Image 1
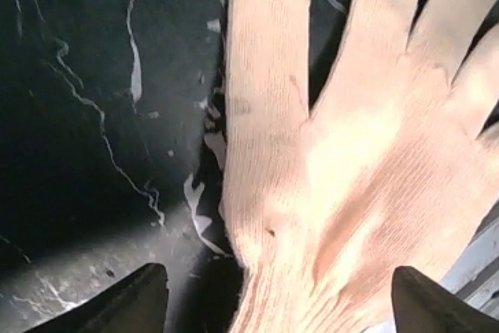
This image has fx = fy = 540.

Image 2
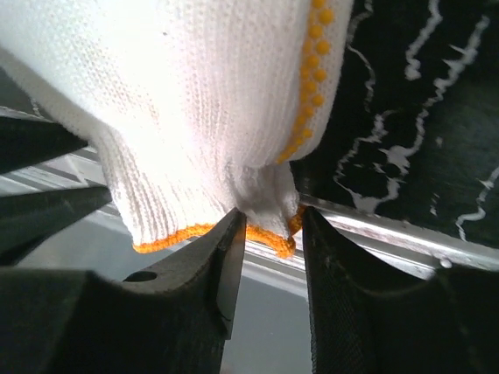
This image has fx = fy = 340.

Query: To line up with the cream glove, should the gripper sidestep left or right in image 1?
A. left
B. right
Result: B
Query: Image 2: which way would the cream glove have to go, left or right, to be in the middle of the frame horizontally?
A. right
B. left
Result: A
